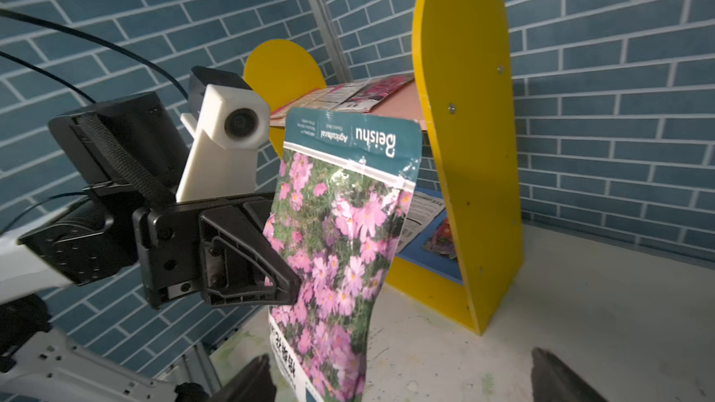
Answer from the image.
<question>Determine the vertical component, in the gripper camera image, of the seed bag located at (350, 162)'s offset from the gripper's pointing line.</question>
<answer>1.6 inches up</answer>
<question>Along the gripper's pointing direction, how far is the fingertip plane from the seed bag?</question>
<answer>3.1 inches</answer>
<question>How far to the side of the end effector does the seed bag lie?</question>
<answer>1.0 inches left</answer>
